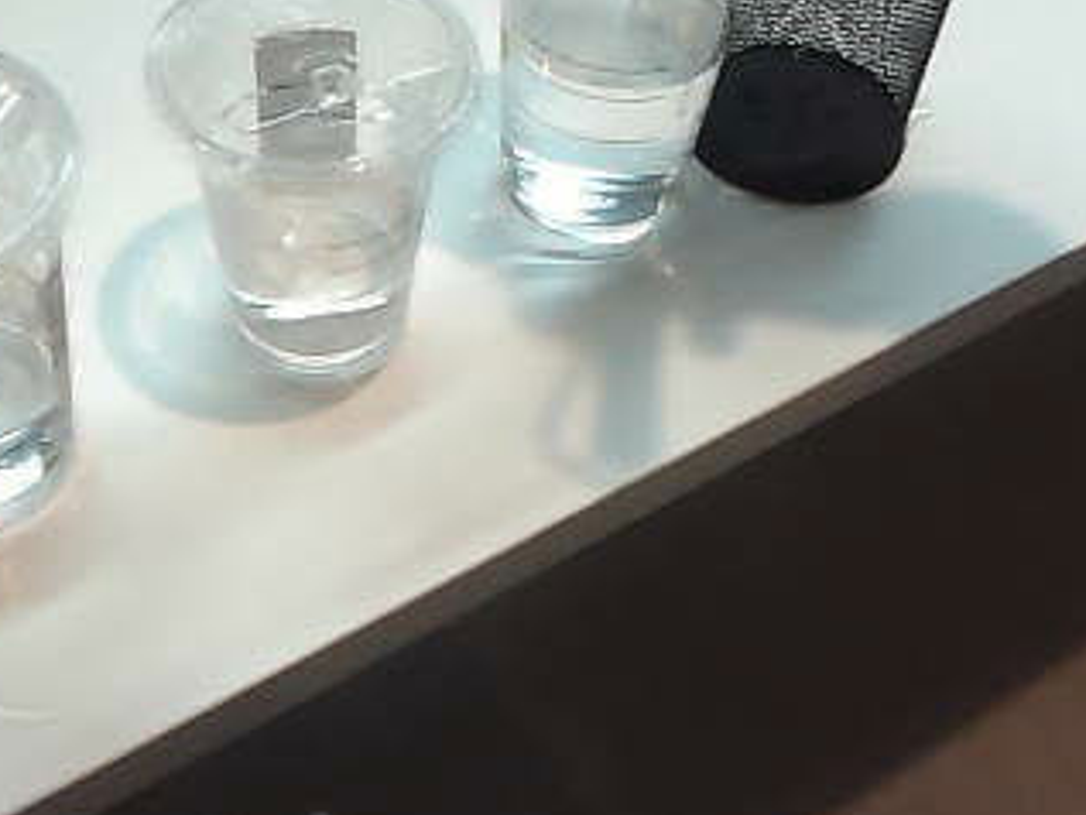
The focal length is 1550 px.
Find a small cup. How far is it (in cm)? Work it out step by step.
Location: (313, 83)
Opposite edges: (170, 123), (422, 198)
Size in the image = sqrt((422 - 170)**2 + (198 - 123)**2) = 263 px
Physical size ~ 7.6 cm
Depth = focal length * physical size / size in the image = 1550 * 7.6 / 263 = 44.8 cm
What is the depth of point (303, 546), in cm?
46.3
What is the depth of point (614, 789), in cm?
116.0
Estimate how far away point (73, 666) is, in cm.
43.5
